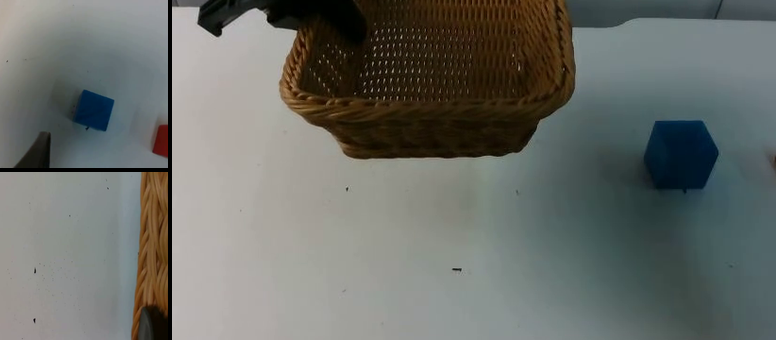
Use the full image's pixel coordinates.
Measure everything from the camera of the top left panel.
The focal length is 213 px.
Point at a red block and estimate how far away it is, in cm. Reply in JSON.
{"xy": [161, 140], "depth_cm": 31.9}
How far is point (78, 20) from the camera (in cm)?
37.5
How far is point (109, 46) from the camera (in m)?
0.365
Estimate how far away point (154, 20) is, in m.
0.377
